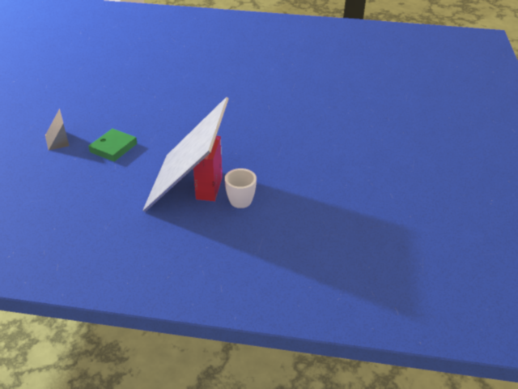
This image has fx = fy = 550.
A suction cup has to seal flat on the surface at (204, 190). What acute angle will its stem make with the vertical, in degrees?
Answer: About 90 deg.
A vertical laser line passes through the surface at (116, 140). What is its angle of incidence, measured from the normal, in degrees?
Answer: About 0 deg.
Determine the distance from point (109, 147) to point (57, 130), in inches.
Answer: About 4 in.
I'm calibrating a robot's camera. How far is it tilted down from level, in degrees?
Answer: About 41 deg.
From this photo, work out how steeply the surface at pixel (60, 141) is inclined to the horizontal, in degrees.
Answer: About 90 deg.
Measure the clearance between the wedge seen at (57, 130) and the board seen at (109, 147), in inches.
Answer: About 2 in.
